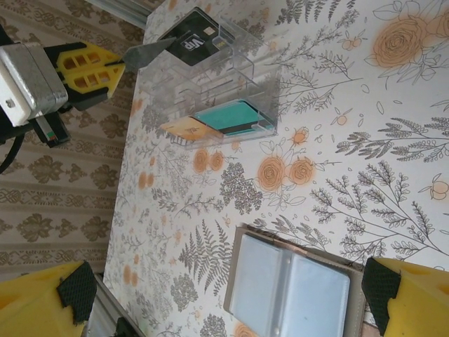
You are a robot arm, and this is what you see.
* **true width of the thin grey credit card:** 5.2 cm.
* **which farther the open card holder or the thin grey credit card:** The thin grey credit card.
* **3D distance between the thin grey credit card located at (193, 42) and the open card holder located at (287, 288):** 28.1 cm.
